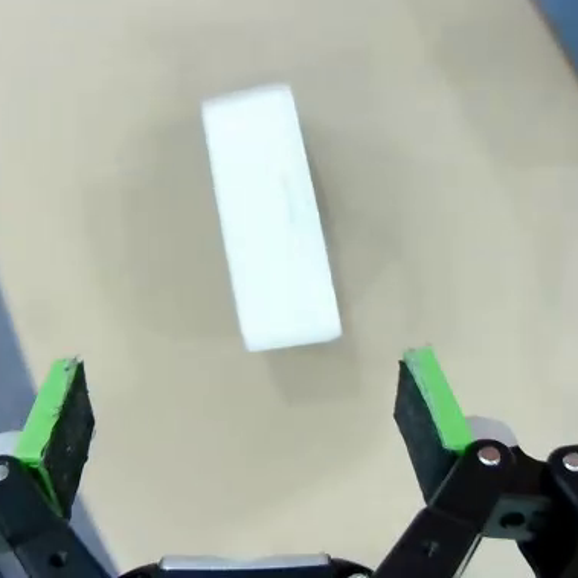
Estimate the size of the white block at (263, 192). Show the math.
Actual size ≈ 13.0 cm
Edges: (244, 91), (294, 346)
Size in the image = √((294 − 244)² + (346 − 91)²) = 260 px
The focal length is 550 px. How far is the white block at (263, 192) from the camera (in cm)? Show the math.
Distance = focal length × actual size / size in the image = 550 × 13.0 / 260 = 27.5 cm
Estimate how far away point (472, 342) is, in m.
0.32
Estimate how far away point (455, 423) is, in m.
0.10
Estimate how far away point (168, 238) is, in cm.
34.5
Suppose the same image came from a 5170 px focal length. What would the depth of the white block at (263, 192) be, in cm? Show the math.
Distance = focal length × actual size / size in the image = 5170 × 13.0 / 260 = 258.5 cm
